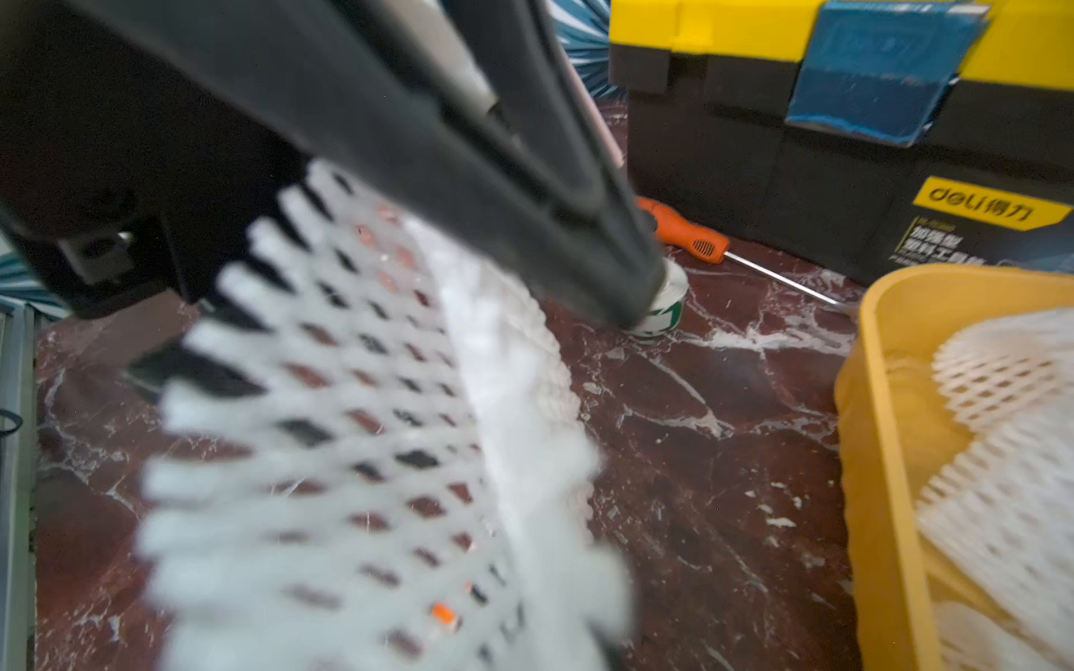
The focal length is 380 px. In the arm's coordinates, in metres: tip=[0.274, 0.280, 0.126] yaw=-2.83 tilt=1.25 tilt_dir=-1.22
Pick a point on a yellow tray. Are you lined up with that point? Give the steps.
Yellow tray: at (915, 579)
Spot straight below the gripper: (559, 630)
Error right in the picture ≈ 0.115 m
Error up in the picture ≈ 0.001 m
Picture right, in the arm's axes = (cos(yaw), sin(yaw)) = (cos(-2.83), sin(-2.83)) = (-0.952, -0.307)
Picture up, in the arm's axes = (-sin(yaw), cos(yaw)) = (0.307, -0.952)
Move = error right * picture right + error up * picture up = 0.115 * (-0.952, -0.307) + 0.001 * (0.307, -0.952) = (-0.109, -0.036) m
Goal = tip + move = (0.274, 0.280) + (-0.109, -0.036) = (0.165, 0.244) m
Length of the move = sqrt((-0.109)^2 + (-0.036)^2) = 0.115 m
Lined up (within 0.02 m)? 0.115 >= 0.02, so no
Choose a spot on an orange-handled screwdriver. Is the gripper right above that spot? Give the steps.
Orange-handled screwdriver: at (680, 234)
Spot straight below the gripper: (559, 630)
Error right in the picture ≈ 0.114 m
Error up in the picture ≈ 0.243 m
Picture right, in the arm's axes = (cos(yaw), sin(yaw)) = (cos(-2.83), sin(-2.83)) = (-0.952, -0.307)
Picture up, in the arm's axes = (-sin(yaw), cos(yaw)) = (0.307, -0.952)
Move = error right * picture right + error up * picture up = 0.114 * (-0.952, -0.307) + 0.243 * (0.307, -0.952) = (-0.034, -0.266) m
Goal = tip + move = (0.274, 0.280) + (-0.034, -0.266) = (0.240, 0.014) m
Length of the move = sqrt((-0.034)^2 + (-0.266)^2) = 0.268 m
Lined up (within 0.02 m)? 0.268 >= 0.02, so no
